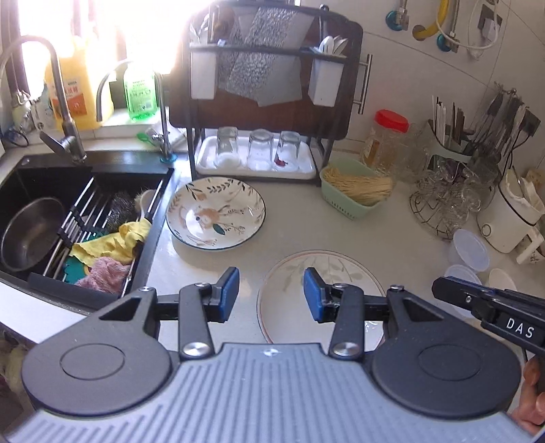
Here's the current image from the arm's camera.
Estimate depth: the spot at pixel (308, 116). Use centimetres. roughly 54.6 centimeters
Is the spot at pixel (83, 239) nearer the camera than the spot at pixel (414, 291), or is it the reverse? the spot at pixel (414, 291)
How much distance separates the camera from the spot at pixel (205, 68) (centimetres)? roughly 37.8 centimeters
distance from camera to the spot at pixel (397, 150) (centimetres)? roughly 54.4 centimeters
